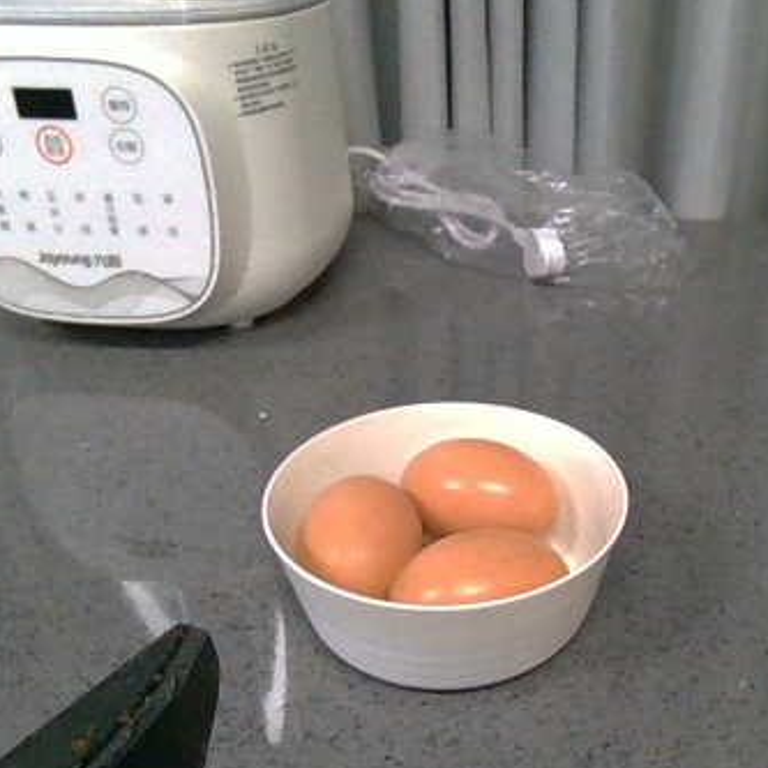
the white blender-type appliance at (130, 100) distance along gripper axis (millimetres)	375
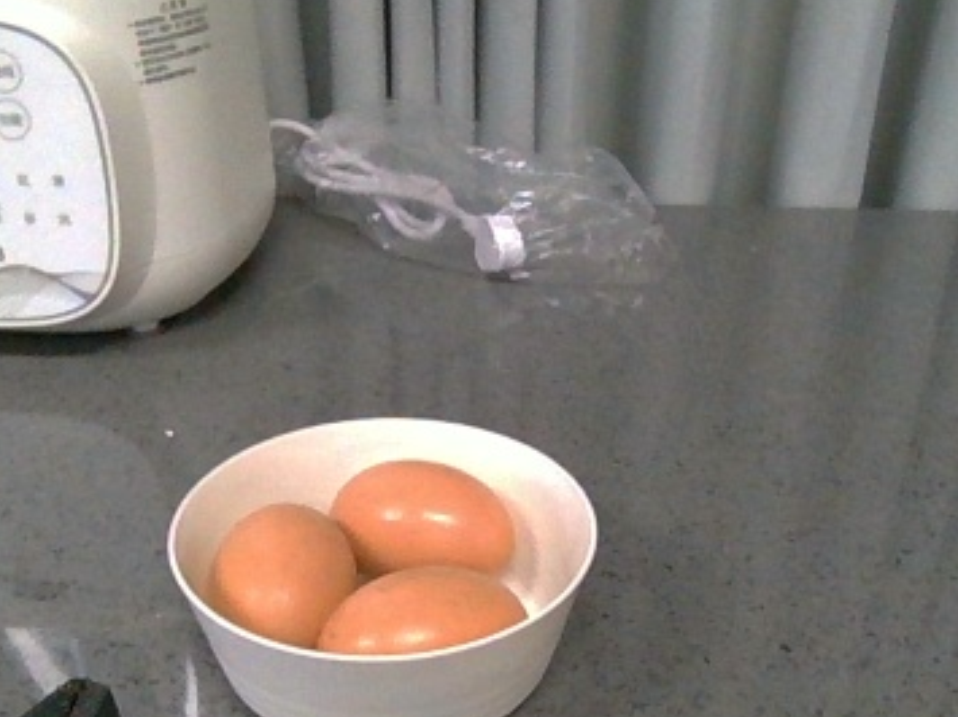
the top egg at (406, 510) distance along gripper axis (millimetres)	198
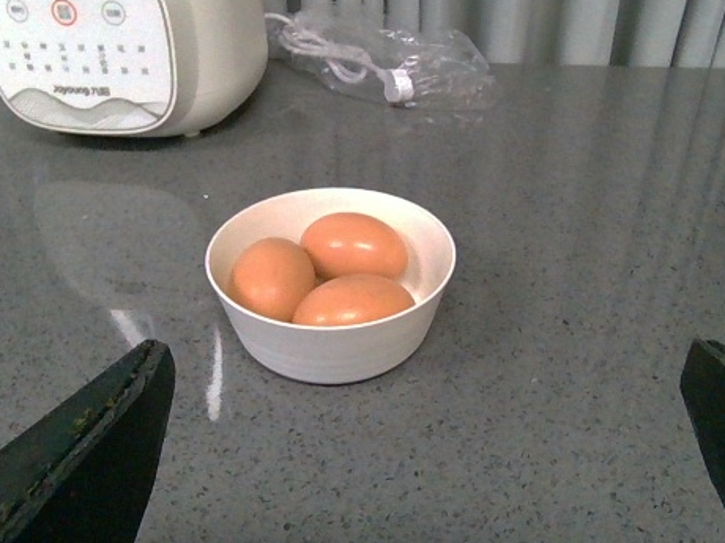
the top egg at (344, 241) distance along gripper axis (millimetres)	198
